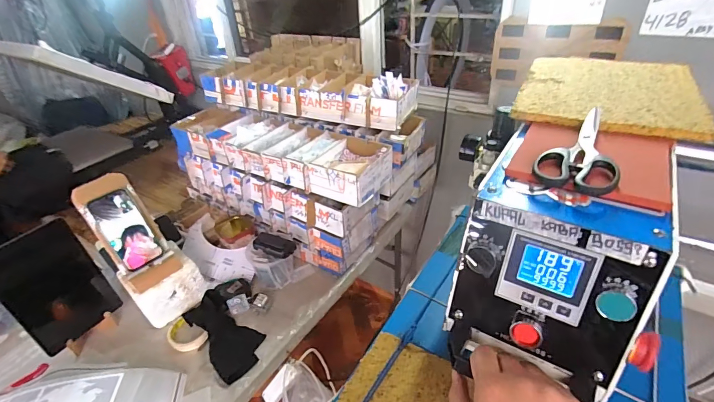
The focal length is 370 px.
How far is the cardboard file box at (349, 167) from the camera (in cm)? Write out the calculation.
Opposite edges: (306, 170), (392, 170)
Real size parallel to the image plane ≈ 19.5 cm
Apparent size = 392 - 306 = 86 px
Depth = focal length * real size / apparent size = 370 * 19.5 / 86 = 83.9 cm
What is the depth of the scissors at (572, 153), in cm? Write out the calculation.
Opposite edges: (532, 174), (600, 114)
Real size parallel to the image plane ≈ 9.5 cm
Apparent size = sqrt((600 - 532)^2 + (174 - 114)^2) = 91 px
Depth = focal length * real size / apparent size = 370 * 9.5 / 91 = 38.6 cm
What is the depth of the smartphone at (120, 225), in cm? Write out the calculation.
Opposite edges: (102, 195), (146, 265)
Real size parallel to the image plane ≈ 17.3 cm
Apparent size = sqrt((146 - 102)^2 + (265 - 195)^2) = 83 px
Depth = focal length * real size / apparent size = 370 * 17.3 / 83 = 77.1 cm
